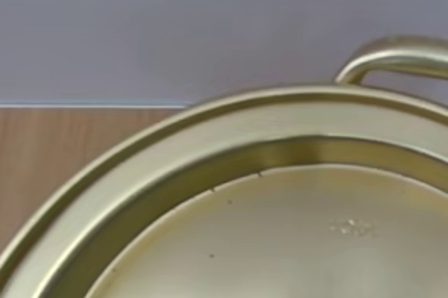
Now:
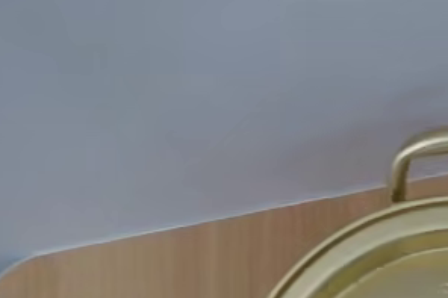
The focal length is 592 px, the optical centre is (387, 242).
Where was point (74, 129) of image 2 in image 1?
out of view
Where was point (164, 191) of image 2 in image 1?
out of view
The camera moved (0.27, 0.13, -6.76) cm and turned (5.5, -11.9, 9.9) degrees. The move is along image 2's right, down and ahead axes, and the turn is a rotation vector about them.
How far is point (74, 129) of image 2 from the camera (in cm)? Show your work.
In image 1: out of view, so can't triangulate
Depth ~ 22.6 cm
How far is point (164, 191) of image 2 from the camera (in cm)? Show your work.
In image 1: out of view, so can't triangulate
Depth ~ 28.6 cm
